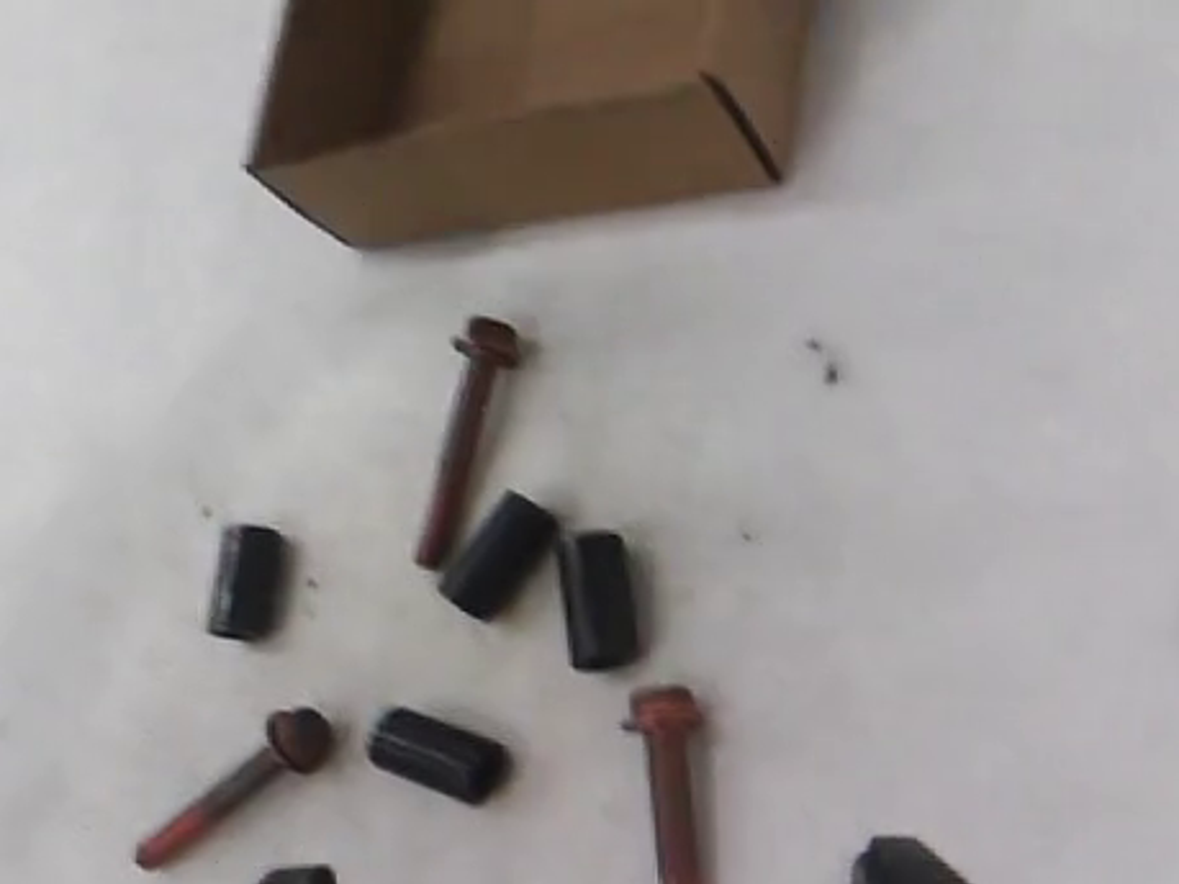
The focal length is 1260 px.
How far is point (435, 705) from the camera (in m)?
0.350
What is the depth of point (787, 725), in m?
0.301
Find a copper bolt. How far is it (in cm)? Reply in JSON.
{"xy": [666, 718], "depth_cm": 30.4}
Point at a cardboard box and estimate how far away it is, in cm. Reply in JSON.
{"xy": [445, 75], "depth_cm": 42.0}
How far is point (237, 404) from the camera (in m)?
0.423
